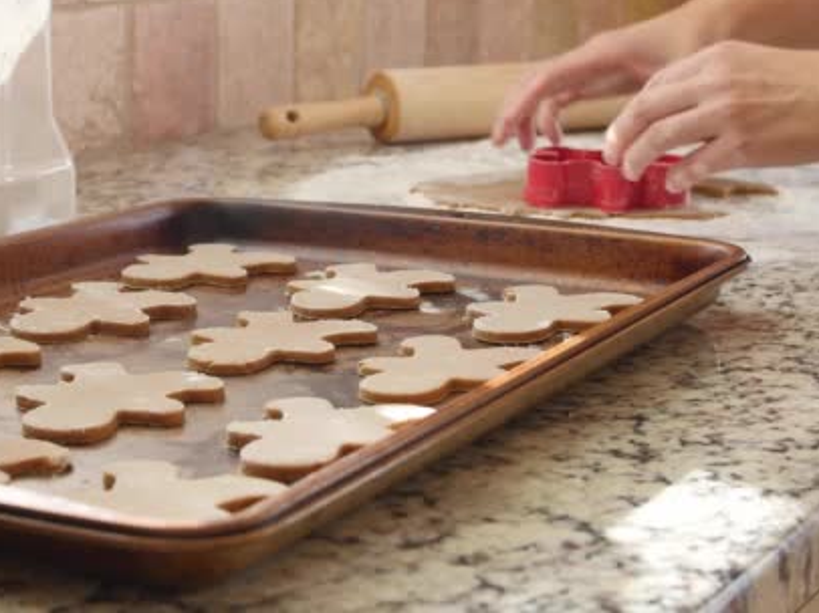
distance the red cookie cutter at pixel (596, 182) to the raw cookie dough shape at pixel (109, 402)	20 in
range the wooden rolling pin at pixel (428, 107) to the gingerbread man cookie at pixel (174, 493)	31 in
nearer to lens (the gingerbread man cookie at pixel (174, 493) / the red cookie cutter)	The gingerbread man cookie
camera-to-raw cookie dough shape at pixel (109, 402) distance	44 in
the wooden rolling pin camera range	69 in
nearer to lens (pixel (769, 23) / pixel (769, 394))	Pixel (769, 394)
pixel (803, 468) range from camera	43 in
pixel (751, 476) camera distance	42 in
